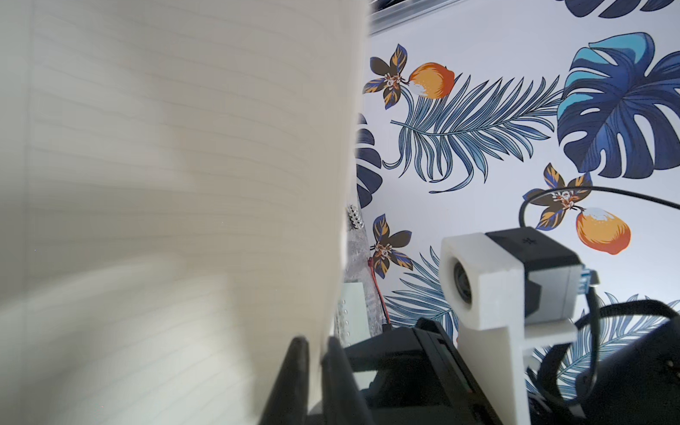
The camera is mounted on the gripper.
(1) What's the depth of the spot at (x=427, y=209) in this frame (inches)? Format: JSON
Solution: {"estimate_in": 25.6}
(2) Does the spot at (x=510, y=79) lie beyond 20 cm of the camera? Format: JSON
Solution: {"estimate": true}
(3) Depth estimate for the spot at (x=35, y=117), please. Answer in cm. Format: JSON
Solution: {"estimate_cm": 7.7}
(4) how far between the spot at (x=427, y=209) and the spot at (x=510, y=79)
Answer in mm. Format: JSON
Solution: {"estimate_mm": 287}
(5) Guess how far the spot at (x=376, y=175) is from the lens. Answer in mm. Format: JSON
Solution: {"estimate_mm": 664}
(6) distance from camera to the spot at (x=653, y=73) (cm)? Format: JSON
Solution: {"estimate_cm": 53.3}
